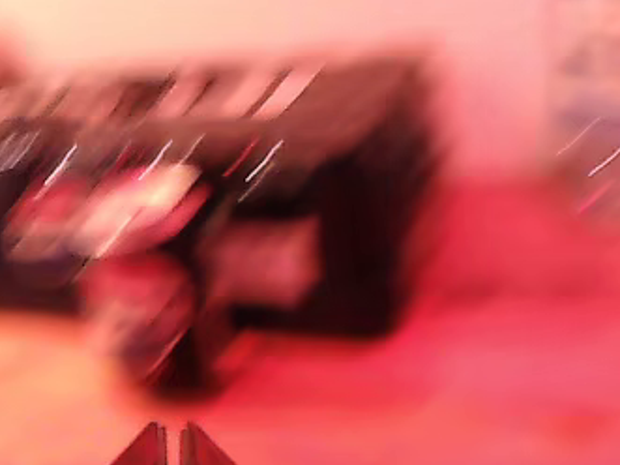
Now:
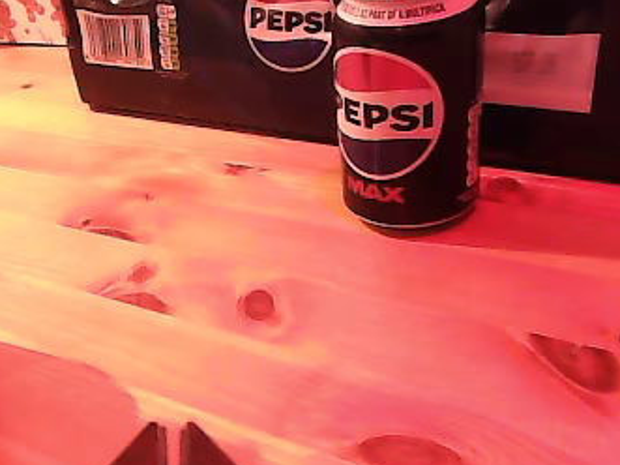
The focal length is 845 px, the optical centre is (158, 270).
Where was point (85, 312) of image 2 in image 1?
out of view
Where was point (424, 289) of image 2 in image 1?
out of view
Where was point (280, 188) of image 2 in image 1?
[60, 379]
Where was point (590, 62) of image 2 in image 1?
[303, 254]
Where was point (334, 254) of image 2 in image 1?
[108, 439]
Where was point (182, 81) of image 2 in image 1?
out of view
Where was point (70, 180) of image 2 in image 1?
out of view
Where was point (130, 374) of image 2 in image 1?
out of view
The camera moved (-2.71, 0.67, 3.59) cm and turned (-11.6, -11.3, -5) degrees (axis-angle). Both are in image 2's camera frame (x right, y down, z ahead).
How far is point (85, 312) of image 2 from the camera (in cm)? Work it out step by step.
Match in image 1: out of view, so can't triangulate
Depth ≈ 40.7 cm
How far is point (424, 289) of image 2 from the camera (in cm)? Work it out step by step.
Match in image 1: out of view, so can't triangulate
Depth ≈ 37.7 cm
